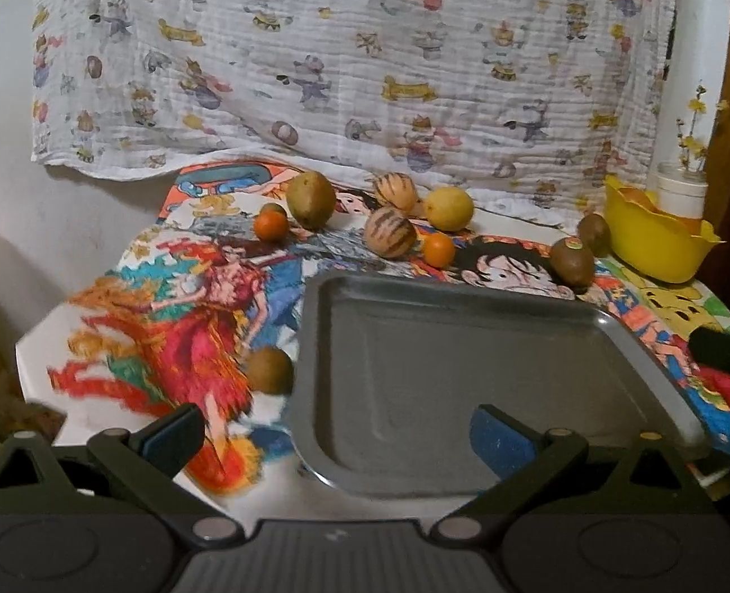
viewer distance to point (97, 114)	19 in
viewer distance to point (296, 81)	19 in
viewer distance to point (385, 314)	13 in
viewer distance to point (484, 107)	20 in
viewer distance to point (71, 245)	24 in
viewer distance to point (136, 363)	8 in
